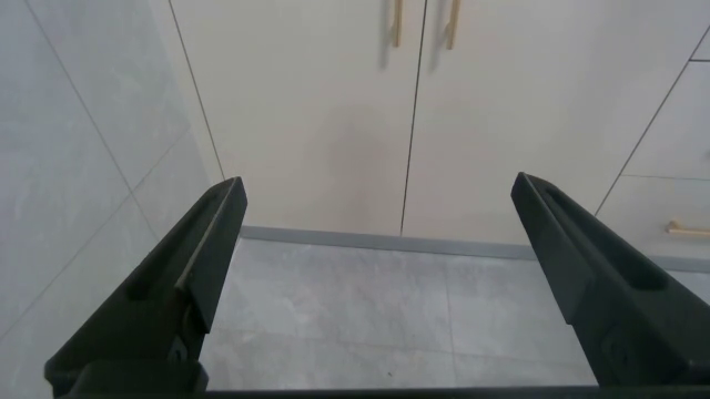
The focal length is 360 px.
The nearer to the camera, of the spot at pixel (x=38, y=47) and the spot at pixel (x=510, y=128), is the spot at pixel (x=38, y=47).
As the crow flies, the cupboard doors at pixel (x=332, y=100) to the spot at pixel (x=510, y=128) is 0.34 m.
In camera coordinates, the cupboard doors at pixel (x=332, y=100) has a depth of 0.68 m.
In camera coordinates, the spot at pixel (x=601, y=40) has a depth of 0.56 m.
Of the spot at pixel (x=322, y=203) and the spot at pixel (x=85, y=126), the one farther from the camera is the spot at pixel (x=322, y=203).
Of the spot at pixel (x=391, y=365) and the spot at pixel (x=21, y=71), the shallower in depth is the spot at pixel (x=21, y=71).
